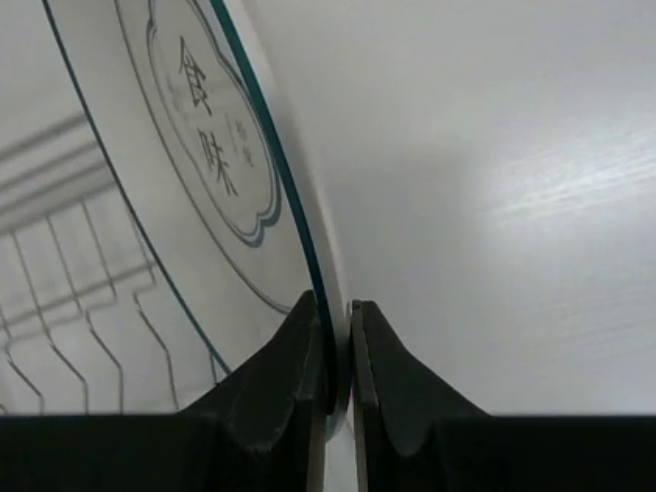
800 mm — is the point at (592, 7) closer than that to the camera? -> Yes.
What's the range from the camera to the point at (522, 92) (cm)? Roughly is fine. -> That's 38 cm.
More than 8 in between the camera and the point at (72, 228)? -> Yes.
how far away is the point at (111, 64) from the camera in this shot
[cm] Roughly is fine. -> It's about 21 cm away.
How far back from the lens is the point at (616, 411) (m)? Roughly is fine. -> Roughly 0.39 m from the viewpoint.
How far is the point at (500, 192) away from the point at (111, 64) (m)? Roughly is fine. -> About 0.26 m apart.
